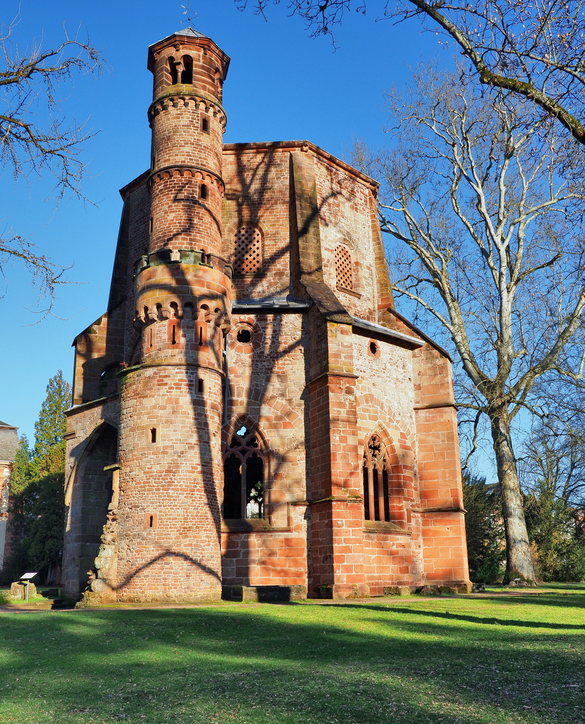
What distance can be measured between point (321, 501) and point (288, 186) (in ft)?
35.4

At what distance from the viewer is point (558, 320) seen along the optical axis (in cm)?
2319

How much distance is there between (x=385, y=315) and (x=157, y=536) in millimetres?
11471

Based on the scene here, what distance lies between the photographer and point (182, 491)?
51.9 ft

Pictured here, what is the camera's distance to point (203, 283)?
17734 millimetres

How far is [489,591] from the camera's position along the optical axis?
18922mm

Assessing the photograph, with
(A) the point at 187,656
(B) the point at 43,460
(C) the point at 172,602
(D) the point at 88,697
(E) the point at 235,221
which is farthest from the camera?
(B) the point at 43,460

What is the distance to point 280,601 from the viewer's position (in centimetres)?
1487

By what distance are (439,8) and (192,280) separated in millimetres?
10520

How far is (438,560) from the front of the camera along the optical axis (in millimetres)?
19359

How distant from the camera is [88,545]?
2003cm

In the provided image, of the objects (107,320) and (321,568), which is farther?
(107,320)

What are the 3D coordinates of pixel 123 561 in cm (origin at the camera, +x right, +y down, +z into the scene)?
(-405, 477, 1557)

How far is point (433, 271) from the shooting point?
26.1m

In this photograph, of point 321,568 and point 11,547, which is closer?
point 321,568

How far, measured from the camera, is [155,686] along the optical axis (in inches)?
226

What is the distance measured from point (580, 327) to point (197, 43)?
1569cm

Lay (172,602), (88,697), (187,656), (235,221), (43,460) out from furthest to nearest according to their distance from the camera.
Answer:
(43,460) > (235,221) > (172,602) > (187,656) > (88,697)

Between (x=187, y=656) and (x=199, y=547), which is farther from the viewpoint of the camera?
(x=199, y=547)

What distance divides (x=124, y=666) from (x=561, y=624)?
6.58 metres

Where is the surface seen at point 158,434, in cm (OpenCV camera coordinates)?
(-334, 180, 1627)

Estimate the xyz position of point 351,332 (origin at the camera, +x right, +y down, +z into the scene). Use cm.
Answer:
(164, -81, 1805)

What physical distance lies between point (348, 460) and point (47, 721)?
1246cm
